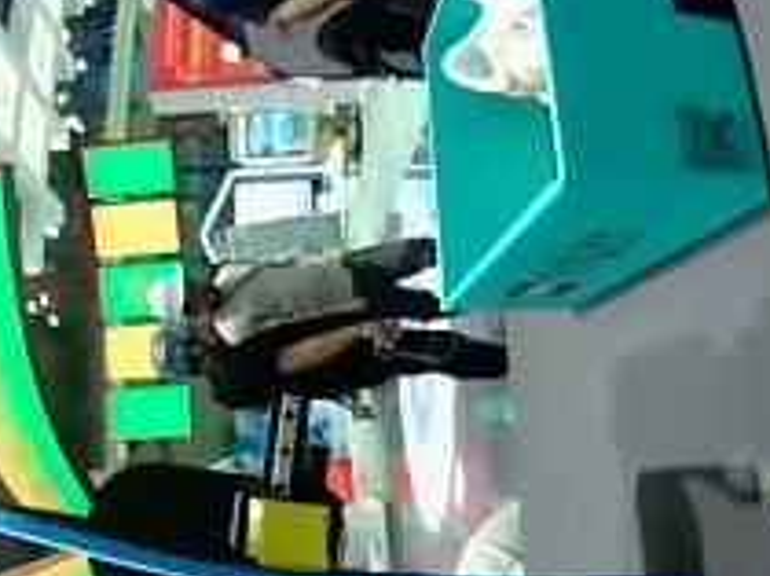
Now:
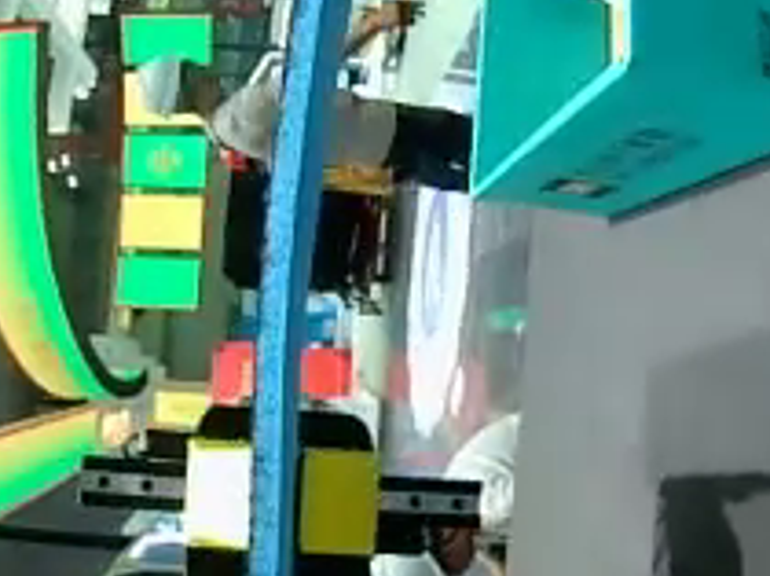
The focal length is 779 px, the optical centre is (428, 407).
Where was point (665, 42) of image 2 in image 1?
[595, 153]
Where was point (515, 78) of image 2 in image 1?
[467, 198]
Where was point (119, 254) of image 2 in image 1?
[108, 388]
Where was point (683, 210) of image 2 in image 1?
[640, 295]
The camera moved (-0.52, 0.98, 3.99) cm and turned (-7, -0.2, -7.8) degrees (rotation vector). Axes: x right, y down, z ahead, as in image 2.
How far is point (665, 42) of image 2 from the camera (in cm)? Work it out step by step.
In image 1: (595, 153)
Lens distortion: too large to triangulate
Estimated depth ≈ 34.6 cm
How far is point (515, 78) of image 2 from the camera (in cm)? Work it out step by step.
In image 1: (467, 198)
Lens distortion: too large to triangulate
Estimated depth ≈ 70.0 cm
